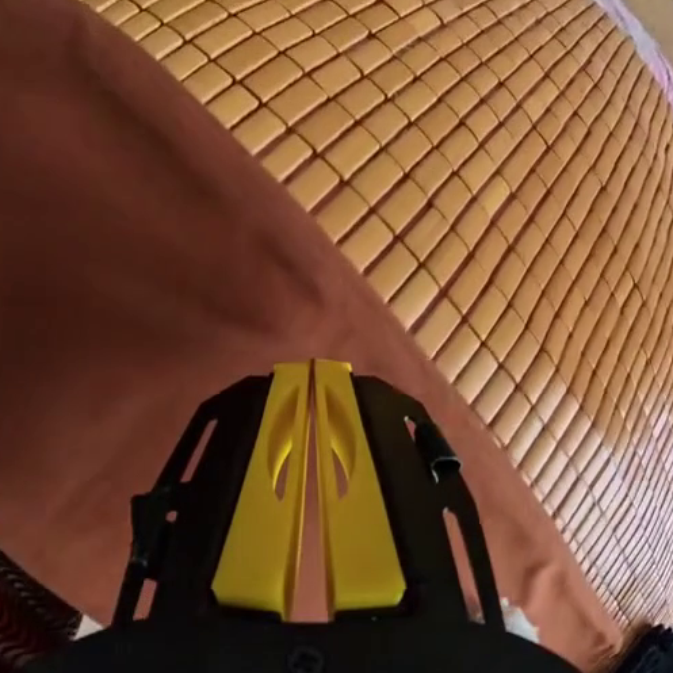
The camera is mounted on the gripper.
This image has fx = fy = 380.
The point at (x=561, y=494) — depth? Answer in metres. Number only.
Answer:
0.320
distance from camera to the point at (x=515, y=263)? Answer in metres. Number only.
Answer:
0.305
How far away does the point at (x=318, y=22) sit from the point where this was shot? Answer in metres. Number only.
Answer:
0.250
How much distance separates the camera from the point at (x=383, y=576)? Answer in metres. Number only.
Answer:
0.059
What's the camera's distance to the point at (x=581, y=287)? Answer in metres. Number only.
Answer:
0.336
